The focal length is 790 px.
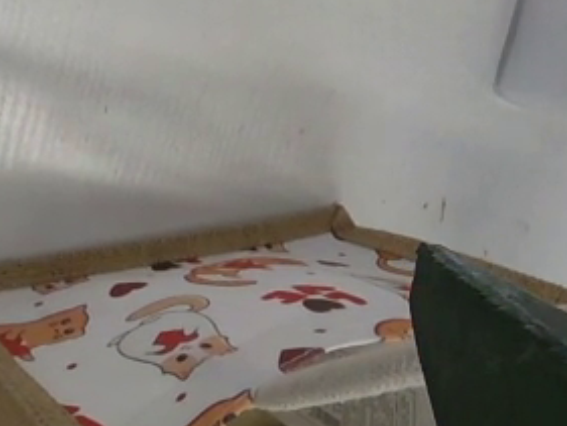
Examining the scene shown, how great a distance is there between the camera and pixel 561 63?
46.2cm

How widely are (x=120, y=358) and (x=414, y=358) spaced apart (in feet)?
0.378

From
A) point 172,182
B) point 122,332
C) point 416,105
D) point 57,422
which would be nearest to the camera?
point 57,422

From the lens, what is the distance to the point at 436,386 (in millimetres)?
138

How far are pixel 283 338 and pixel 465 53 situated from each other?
276 millimetres

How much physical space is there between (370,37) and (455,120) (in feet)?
0.289

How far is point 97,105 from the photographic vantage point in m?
0.327

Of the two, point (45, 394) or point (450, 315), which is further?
point (45, 394)

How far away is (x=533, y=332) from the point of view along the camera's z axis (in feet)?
0.335

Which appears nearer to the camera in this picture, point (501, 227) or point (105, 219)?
point (105, 219)

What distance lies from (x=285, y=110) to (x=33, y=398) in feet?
0.681

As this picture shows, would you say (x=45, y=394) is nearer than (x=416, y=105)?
Yes

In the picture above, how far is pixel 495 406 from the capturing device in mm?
112

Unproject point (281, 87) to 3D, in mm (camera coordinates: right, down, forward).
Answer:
(-2, -61, 388)

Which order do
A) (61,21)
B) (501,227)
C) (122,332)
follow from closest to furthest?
(122,332), (61,21), (501,227)

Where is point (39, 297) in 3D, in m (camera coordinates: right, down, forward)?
(-0.099, 0.035, 0.315)

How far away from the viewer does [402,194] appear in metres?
0.463

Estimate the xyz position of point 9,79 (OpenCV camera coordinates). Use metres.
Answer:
(-0.108, -0.052, 0.300)

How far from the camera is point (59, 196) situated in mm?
327

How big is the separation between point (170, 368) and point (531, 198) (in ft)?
1.191

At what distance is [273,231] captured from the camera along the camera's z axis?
404 mm

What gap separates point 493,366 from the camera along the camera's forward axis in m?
0.112
